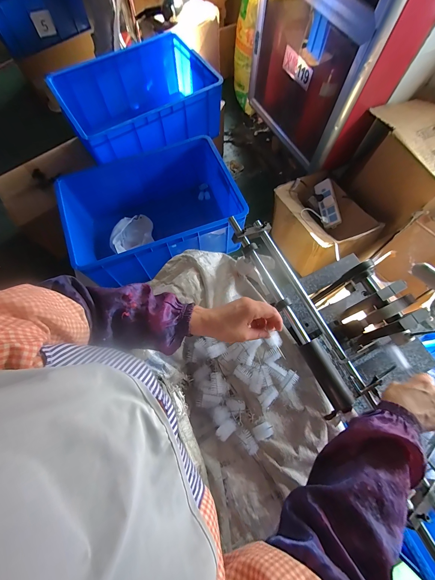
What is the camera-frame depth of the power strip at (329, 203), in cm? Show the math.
Edge pixels: (321, 181), (333, 227)
Real size across the view ≈ 22.8 cm
Size in pixels = √((333 - 321)² + (227 - 181)²) = 48 px
Focal length ≈ 250 px
Depth = focal length · real size / size in pixels = 250 · 22.8 / 48 = 118.8 cm
